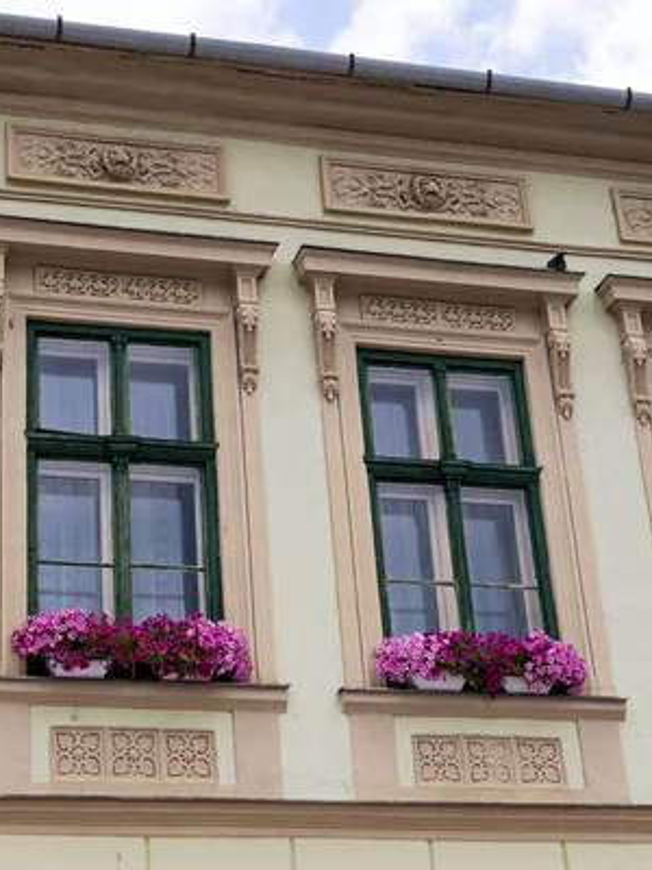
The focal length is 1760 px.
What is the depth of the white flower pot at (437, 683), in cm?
1013.3
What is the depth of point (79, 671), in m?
9.625
